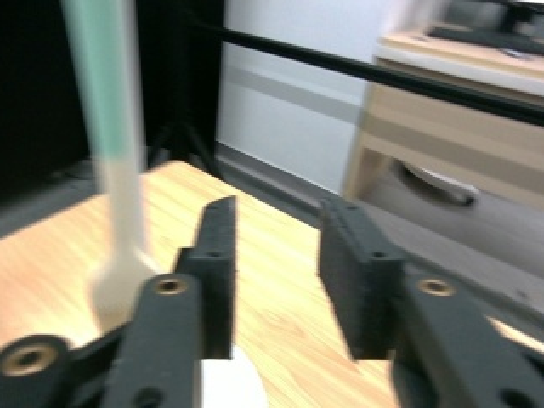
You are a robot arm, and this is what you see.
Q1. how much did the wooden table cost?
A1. can't tell from the photo

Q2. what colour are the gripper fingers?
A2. black

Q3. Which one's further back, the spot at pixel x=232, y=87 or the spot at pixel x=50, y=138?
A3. The spot at pixel x=232, y=87.

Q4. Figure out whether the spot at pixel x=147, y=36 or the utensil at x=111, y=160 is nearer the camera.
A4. The utensil at x=111, y=160.

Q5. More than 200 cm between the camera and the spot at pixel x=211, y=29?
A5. No.

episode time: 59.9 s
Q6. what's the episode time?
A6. 59.9 s

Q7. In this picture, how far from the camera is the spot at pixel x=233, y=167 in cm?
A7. 199 cm.

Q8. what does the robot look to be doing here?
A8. The open gripper is over a wooden table near a utensil, possibly to pick something up, but the exact task isn't clear.

